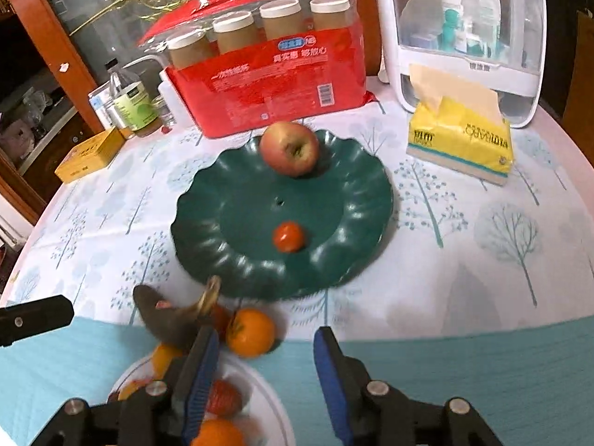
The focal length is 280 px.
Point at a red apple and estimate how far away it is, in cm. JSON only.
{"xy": [290, 148], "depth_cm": 29.0}
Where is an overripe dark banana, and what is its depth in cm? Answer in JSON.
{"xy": [171, 321], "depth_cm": 21.2}
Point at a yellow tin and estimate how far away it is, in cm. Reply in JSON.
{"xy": [90, 156], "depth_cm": 51.7}
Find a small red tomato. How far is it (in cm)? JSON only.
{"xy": [289, 236], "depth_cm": 26.0}
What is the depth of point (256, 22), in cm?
28.1
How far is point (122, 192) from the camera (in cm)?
45.0
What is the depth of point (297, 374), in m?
0.22
